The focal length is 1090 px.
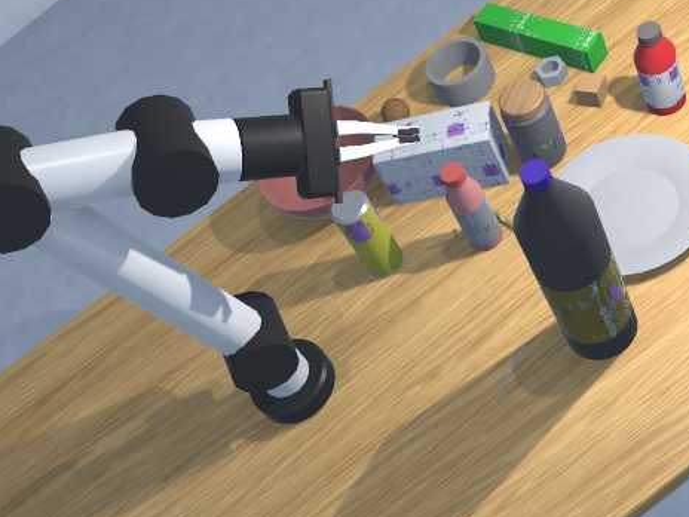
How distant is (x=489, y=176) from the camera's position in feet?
4.84

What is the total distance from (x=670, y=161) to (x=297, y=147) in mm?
532

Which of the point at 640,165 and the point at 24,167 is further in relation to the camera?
the point at 640,165

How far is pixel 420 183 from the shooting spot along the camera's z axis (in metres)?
1.50

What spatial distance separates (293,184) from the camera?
163.0 centimetres

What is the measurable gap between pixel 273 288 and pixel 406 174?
251 millimetres

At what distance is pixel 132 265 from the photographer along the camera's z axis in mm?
1157

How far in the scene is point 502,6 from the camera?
1621mm

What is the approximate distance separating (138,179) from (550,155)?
61.3 centimetres

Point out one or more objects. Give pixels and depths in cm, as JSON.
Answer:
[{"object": "nut", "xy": [548, 67], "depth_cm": 156.6}, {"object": "bottle", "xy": [658, 70], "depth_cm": 137.8}, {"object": "plate", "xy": [645, 196], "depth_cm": 138.0}]

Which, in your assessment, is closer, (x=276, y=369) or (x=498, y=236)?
(x=276, y=369)

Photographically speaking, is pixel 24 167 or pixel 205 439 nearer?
pixel 24 167

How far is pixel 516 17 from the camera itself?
5.241 feet

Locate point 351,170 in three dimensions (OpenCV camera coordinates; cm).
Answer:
(1.0, -13.1, 161.8)

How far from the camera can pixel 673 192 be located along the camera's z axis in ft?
4.48

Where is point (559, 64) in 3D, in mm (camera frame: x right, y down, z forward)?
(304, -274, 1545)

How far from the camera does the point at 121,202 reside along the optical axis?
9.586 ft

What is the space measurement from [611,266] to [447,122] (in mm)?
377
